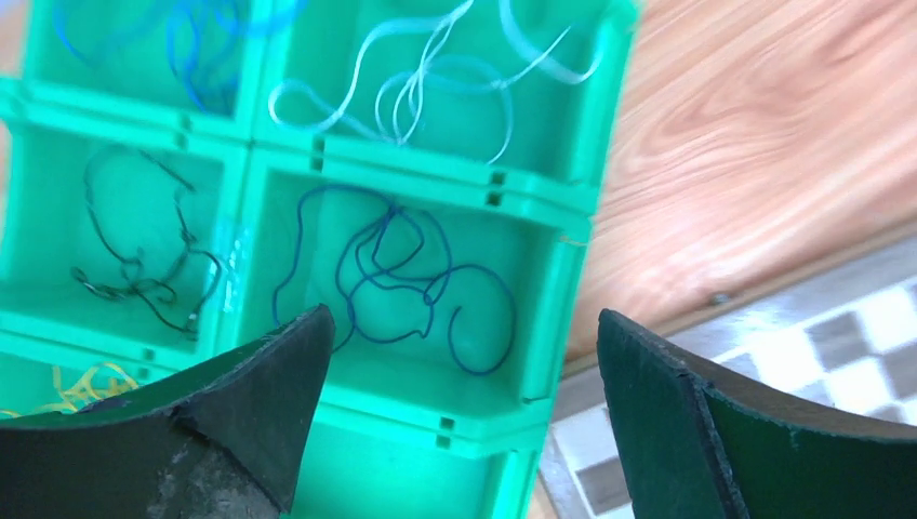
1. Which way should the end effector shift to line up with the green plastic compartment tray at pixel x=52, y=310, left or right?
left
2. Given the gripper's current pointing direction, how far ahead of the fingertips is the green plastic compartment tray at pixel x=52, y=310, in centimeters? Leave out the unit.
6.1
